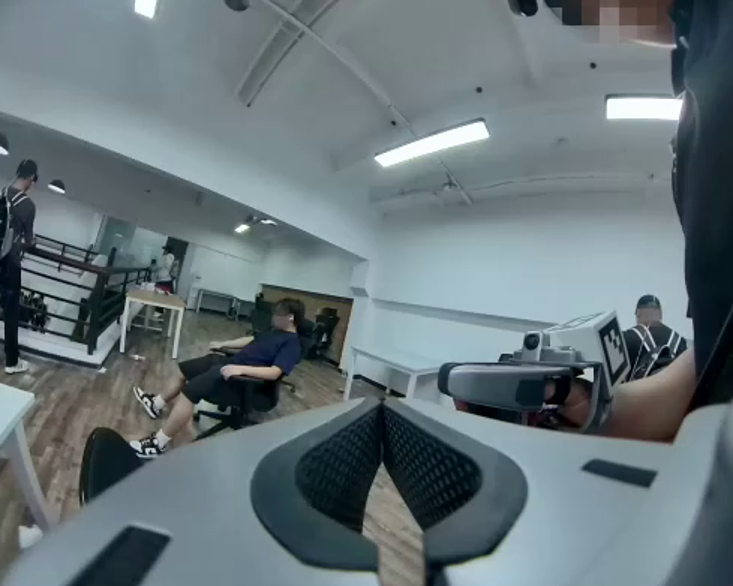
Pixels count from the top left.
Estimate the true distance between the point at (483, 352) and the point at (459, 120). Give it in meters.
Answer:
2.74 metres
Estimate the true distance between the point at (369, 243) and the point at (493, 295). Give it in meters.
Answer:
2.24 metres
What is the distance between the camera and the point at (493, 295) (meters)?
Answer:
2.59 metres
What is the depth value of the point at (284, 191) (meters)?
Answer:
2.77 metres
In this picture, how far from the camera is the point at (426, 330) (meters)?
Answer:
3.18 metres
